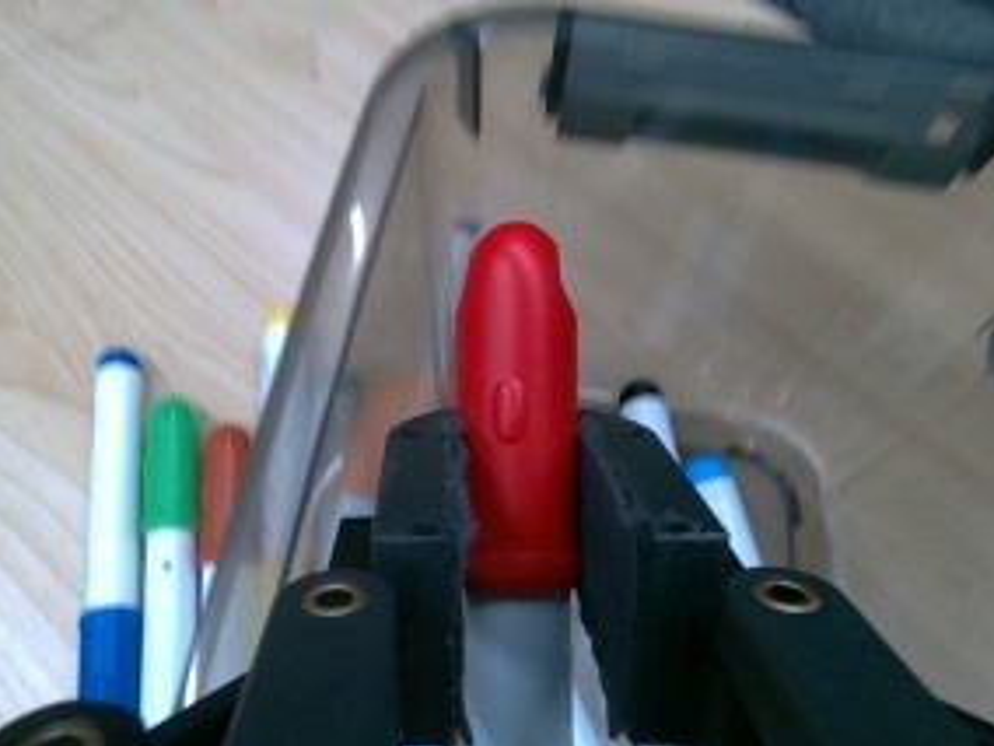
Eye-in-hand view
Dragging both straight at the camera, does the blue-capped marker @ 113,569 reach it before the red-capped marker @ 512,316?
no
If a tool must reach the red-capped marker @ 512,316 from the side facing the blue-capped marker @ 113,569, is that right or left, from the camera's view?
left
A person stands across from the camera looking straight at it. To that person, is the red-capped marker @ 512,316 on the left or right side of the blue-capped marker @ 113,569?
left
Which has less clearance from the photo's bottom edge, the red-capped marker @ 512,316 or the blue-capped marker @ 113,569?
the blue-capped marker
